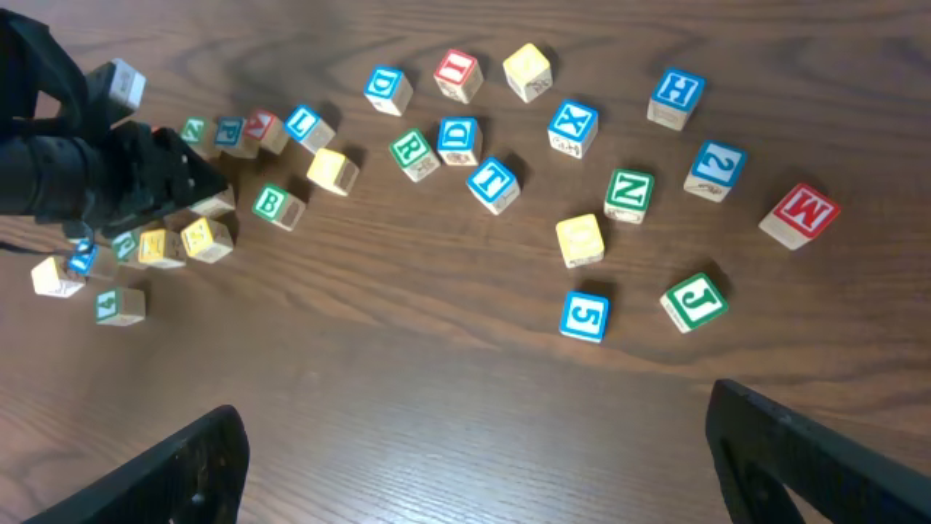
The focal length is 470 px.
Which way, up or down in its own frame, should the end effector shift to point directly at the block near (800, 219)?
down
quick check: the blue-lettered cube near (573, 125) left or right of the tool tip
right
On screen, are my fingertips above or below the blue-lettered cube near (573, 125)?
Below
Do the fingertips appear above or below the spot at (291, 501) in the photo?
Above
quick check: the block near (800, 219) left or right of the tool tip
right
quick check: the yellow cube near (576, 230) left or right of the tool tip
right
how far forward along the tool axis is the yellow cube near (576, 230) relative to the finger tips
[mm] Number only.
260
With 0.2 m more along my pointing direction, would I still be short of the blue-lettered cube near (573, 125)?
Yep
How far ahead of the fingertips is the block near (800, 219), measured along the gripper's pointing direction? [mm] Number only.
231
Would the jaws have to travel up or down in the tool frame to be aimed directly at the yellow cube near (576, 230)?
down
